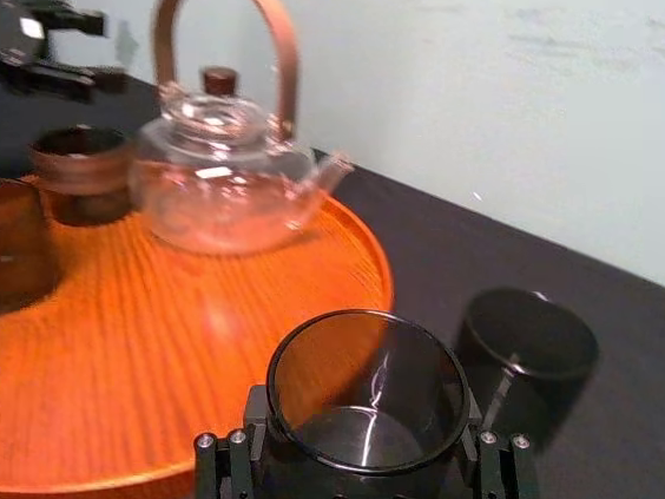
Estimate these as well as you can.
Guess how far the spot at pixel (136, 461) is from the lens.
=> The camera is 0.207 metres from the spot at pixel (136, 461).
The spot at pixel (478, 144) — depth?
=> Roughly 0.453 metres.
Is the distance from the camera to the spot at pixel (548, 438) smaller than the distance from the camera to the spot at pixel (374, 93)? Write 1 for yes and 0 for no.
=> 1
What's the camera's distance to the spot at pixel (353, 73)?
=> Around 0.517 metres.
